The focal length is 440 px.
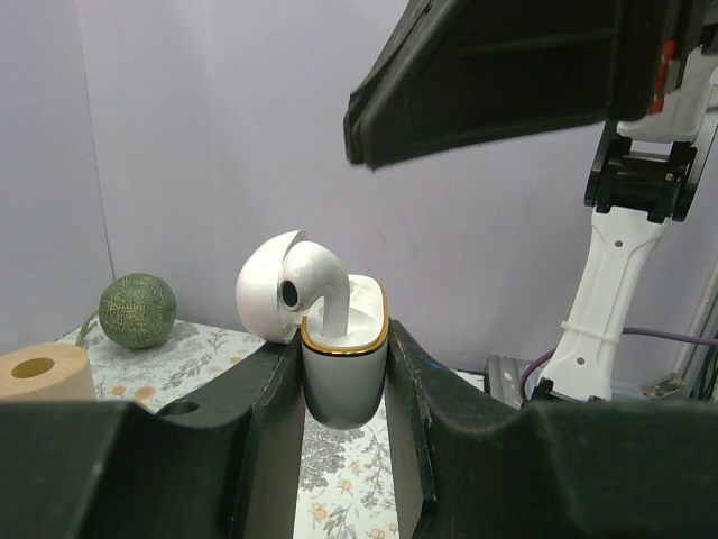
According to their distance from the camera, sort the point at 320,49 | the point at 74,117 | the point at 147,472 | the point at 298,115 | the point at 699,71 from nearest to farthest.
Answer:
the point at 147,472
the point at 699,71
the point at 320,49
the point at 298,115
the point at 74,117

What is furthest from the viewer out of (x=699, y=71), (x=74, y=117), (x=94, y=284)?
(x=94, y=284)

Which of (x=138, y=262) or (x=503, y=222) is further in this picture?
(x=138, y=262)

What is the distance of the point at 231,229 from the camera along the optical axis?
2.578ft

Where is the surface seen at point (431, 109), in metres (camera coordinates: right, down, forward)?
(0.021, -0.042, 0.113)

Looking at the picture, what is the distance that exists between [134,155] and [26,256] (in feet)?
0.793

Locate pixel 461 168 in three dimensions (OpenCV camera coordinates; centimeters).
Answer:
(16.7, -15.6, 65.7)

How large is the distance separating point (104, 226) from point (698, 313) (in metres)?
1.027

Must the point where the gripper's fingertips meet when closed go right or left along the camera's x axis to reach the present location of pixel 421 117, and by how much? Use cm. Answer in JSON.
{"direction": "right", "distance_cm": 2.0}

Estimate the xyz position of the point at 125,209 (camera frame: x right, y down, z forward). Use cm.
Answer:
(-42.6, -12.1, 82.7)

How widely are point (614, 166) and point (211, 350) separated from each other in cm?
62.8

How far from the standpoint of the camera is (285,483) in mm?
99

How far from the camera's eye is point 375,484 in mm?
499

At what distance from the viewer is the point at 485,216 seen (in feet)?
2.210

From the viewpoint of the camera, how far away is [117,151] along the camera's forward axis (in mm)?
786

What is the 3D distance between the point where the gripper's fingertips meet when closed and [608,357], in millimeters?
363

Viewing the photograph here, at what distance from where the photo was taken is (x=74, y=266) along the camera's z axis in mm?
796

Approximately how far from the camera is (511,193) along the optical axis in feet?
2.143

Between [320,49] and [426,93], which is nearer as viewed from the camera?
[426,93]

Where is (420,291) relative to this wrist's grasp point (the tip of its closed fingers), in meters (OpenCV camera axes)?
(0.119, 0.012, 0.593)

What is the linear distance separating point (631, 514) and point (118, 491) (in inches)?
1.51

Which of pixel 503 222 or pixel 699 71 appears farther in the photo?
pixel 503 222

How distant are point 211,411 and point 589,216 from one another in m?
0.685

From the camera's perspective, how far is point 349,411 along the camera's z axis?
0.371 ft

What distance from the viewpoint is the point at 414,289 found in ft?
2.436

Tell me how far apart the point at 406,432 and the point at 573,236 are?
662 mm

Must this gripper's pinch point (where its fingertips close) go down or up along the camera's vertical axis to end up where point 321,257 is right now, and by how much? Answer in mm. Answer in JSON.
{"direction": "up", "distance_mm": 22}
